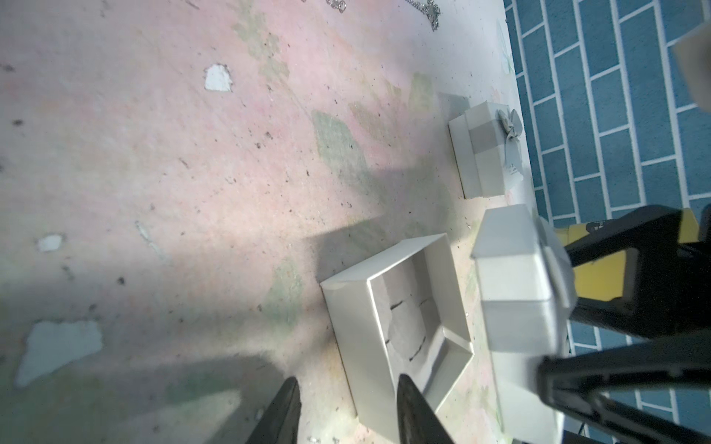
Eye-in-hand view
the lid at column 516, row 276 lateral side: Right.
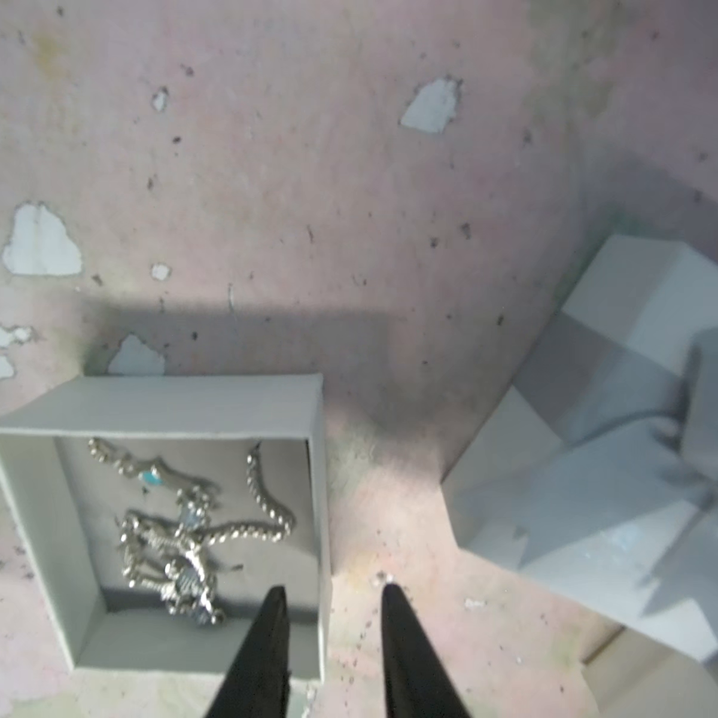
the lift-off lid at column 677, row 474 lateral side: Right.
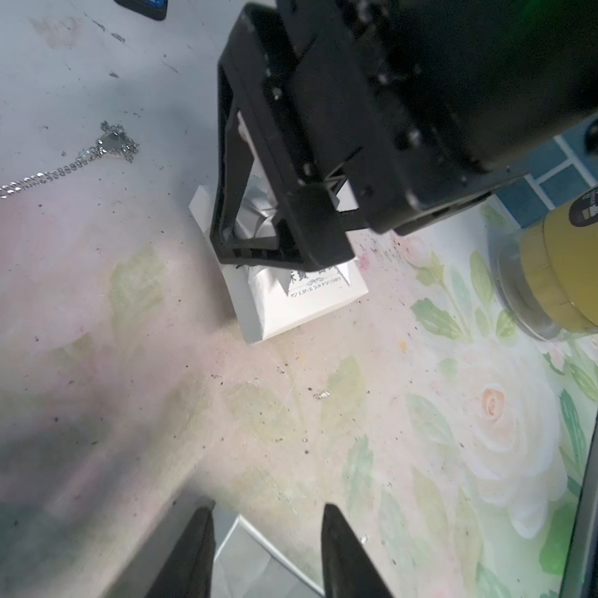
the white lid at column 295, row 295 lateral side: Right.
